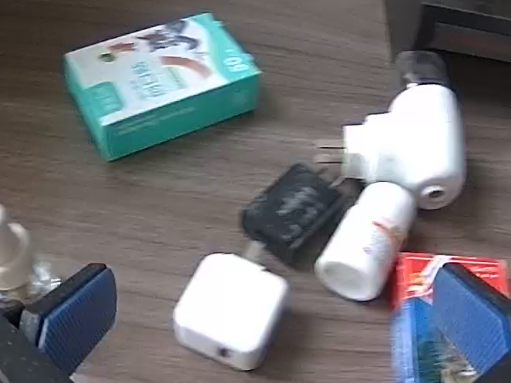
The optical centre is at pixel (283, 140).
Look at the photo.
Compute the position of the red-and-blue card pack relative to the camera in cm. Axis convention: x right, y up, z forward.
(6.6, -9.2, 24.8)
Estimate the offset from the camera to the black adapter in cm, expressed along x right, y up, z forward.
(0.6, -3.6, 28.8)
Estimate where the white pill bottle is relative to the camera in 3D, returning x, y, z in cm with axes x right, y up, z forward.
(4.2, -4.7, 26.8)
